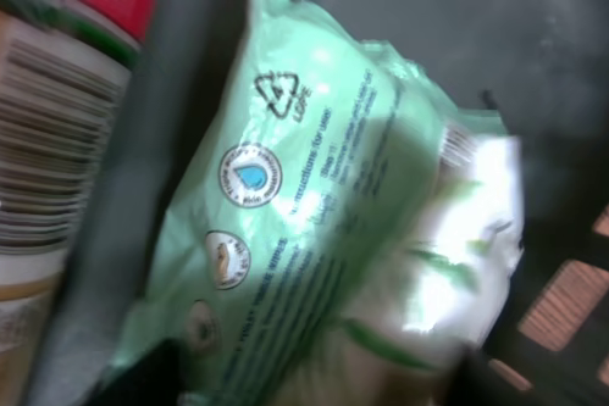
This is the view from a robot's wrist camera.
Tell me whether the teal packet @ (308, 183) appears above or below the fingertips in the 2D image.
Above
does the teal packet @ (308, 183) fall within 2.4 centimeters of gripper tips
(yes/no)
No
